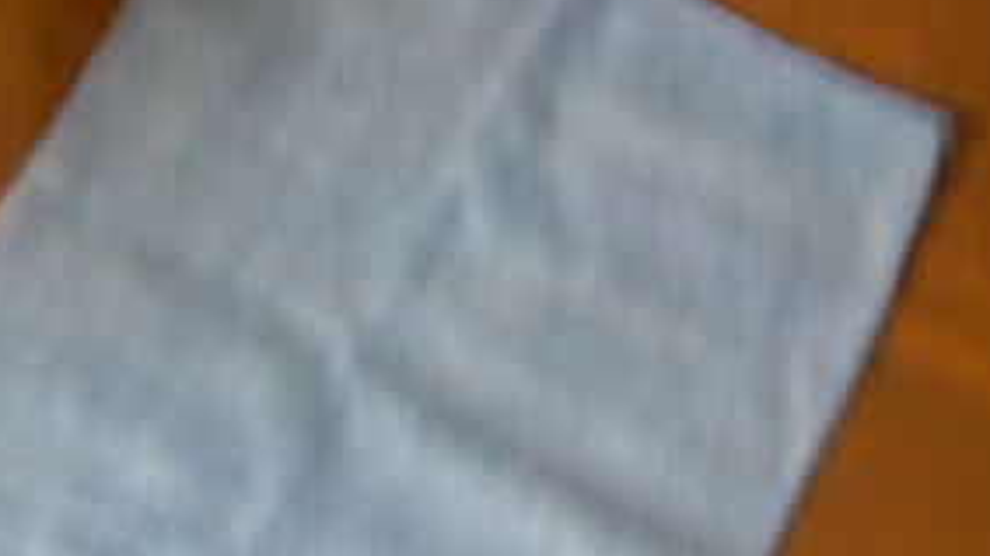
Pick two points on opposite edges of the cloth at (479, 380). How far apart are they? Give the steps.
Physical size ≈ 29.5 cm
Endpoints: (51, 132), (771, 549)
Apparent size = √((771 - 51)² + (549 - 132)²) = 832 px
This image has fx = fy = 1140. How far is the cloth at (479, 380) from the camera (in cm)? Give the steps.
Depth = focal length × physical size / apparent size = 1140 × 29.5 / 832 = 40.4 cm
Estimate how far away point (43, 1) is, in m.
0.412
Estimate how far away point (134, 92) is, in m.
0.405
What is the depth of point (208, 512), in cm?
38.1
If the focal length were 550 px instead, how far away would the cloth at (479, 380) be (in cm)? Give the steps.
Depth = focal length × physical size / apparent size = 550 × 29.5 / 832 = 19.5 cm
